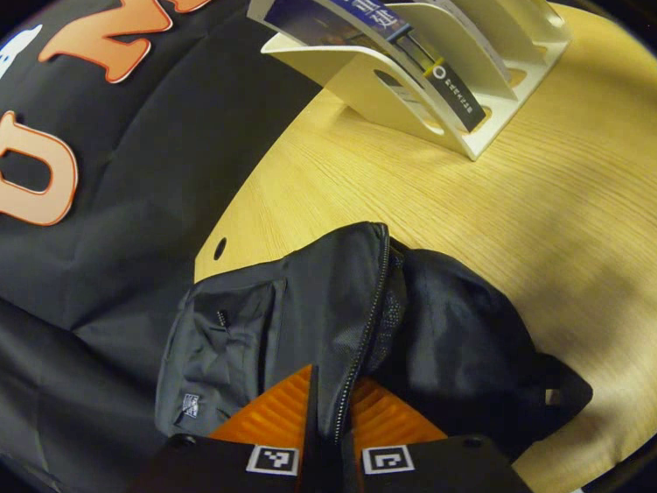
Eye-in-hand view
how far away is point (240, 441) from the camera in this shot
Approx. 2.7 inches
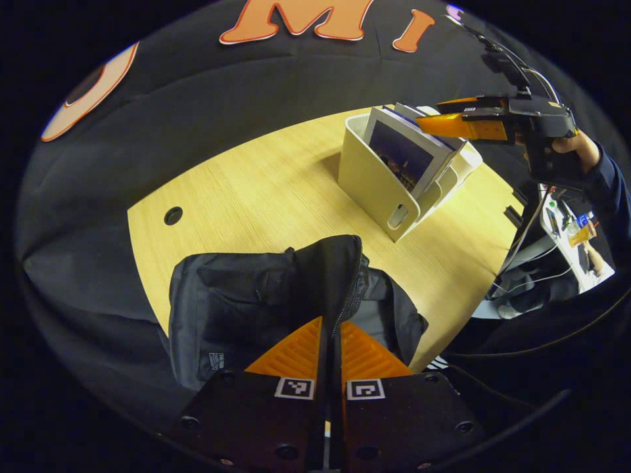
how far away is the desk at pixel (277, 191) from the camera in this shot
Approx. 19.6 inches
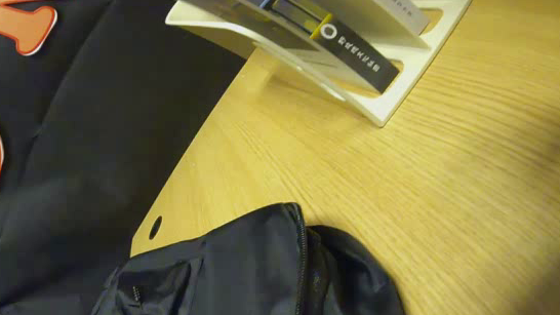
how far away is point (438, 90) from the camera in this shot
Approx. 9.2 inches
